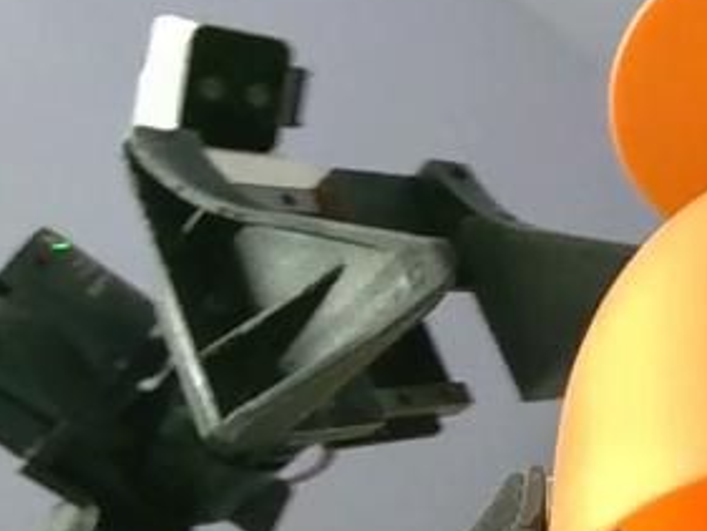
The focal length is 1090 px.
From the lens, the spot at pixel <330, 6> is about 96.0 cm away.
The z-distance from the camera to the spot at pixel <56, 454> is 41.9 cm.
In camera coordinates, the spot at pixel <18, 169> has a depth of 88.1 cm.
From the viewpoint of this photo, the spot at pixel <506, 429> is 93.7 cm away.
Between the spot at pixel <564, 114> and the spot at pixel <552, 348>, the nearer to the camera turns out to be the spot at pixel <552, 348>.
